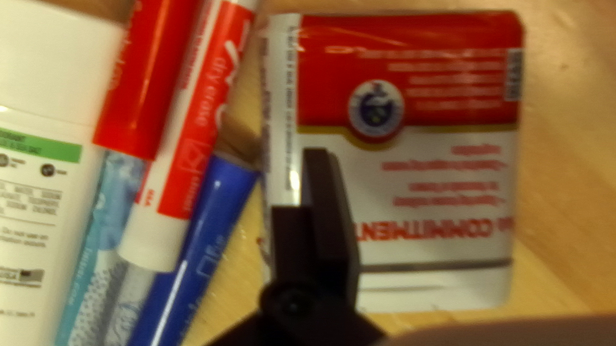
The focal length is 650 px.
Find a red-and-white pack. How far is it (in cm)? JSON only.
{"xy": [427, 166], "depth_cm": 17.3}
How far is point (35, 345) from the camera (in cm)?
19.7
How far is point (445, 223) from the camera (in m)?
0.18
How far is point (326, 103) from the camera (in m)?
0.17
